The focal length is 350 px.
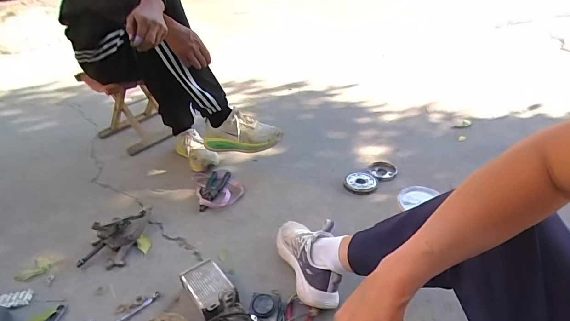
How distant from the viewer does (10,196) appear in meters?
1.13

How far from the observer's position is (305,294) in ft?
2.45

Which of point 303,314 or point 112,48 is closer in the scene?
point 303,314

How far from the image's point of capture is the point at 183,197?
1.10 meters

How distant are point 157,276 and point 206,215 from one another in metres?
0.23

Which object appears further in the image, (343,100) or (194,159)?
(343,100)

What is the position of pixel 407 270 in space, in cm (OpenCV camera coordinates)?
(13.0, 11.7, 37.2)

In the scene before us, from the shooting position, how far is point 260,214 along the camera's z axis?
101.1cm

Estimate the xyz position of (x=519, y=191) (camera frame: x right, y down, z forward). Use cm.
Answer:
(24.4, 3.2, 36.5)

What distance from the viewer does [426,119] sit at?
4.906 feet

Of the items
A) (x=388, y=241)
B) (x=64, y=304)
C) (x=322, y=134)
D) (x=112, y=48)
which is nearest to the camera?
(x=388, y=241)

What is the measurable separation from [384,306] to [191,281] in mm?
530

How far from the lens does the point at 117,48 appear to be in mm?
1037

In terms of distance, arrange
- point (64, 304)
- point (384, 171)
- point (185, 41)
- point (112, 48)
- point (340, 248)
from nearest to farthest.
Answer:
point (340, 248) < point (64, 304) < point (185, 41) < point (112, 48) < point (384, 171)

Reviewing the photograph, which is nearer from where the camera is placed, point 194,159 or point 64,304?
point 64,304

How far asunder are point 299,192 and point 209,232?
30.1cm

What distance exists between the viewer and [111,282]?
0.84 m

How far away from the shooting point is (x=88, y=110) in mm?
1716

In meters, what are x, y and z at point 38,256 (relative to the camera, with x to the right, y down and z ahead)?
(-0.649, 0.253, 0.923)

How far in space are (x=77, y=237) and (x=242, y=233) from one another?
460mm

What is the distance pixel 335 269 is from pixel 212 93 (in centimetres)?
61.3

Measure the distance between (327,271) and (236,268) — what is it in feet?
0.81

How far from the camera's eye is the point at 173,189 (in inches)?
44.58
